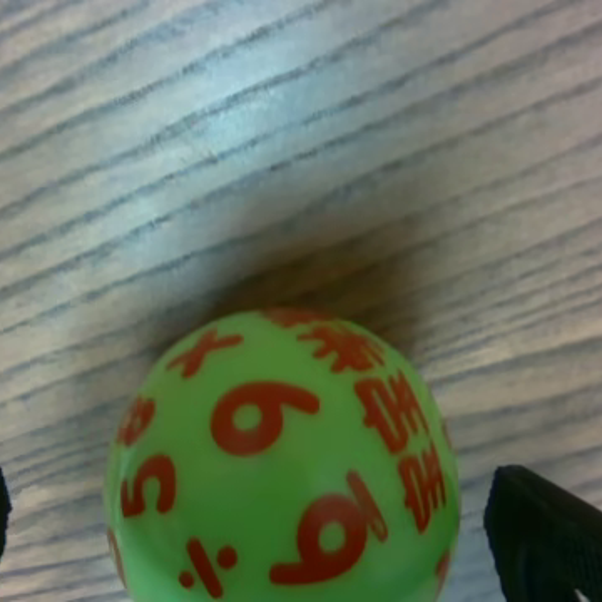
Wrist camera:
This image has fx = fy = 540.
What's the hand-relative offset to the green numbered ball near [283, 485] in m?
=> right 0.006, then up 0.018, then back 0.016
